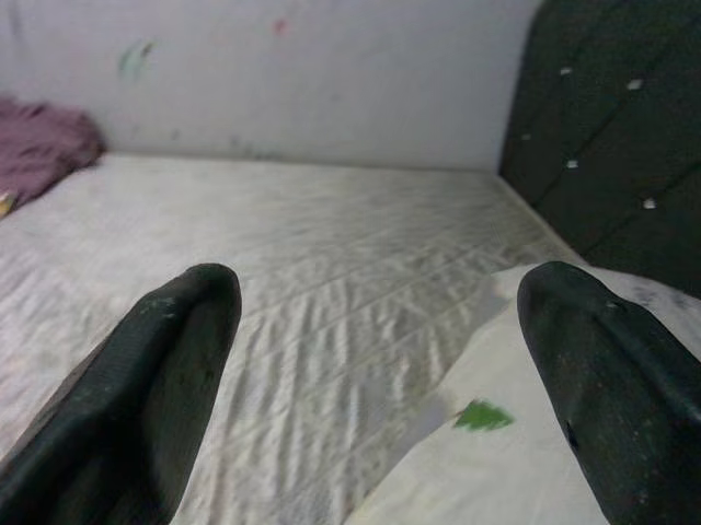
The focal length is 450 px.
pixel (665,373) depth: 0.061 m.
front-most of pixel (383,455), pixel (600,497): Pixel (600,497).
pixel (72,352) distance from viewpoint: 0.608 m.
pixel (483,304) distance to camera: 0.639 m.
pixel (632,354) range from camera: 0.065 m.
